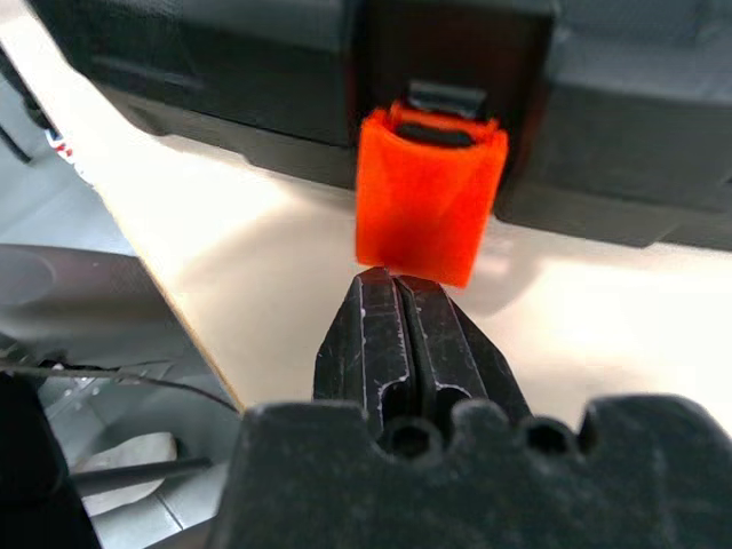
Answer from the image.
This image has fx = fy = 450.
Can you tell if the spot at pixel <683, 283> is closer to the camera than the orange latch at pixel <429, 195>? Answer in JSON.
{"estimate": false}

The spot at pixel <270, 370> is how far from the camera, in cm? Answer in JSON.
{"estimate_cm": 12.0}

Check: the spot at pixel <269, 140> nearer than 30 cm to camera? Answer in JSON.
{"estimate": true}

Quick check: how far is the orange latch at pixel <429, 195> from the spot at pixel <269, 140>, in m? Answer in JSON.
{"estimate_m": 0.049}

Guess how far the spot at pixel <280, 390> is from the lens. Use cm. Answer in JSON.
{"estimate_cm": 11.7}

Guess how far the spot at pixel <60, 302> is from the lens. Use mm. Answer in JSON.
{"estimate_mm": 291}

